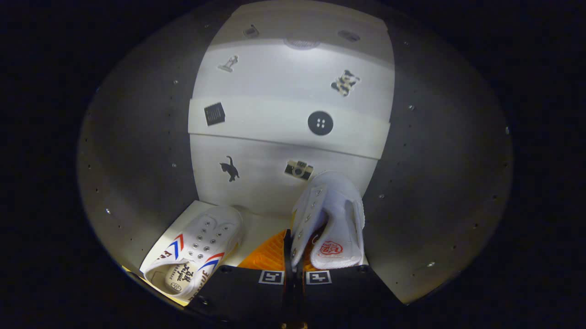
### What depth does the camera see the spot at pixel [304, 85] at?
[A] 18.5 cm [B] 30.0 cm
A

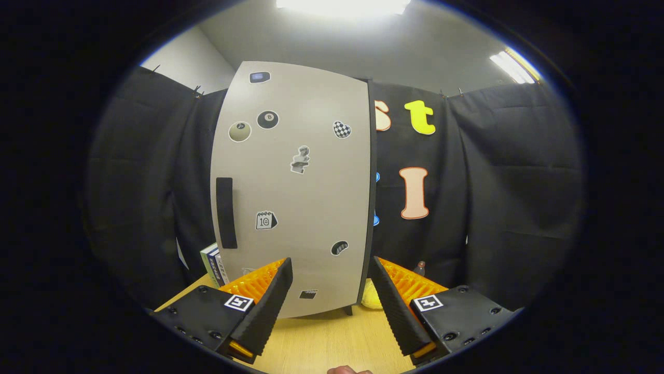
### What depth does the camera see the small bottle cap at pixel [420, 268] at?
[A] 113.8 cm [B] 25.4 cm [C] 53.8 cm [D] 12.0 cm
C

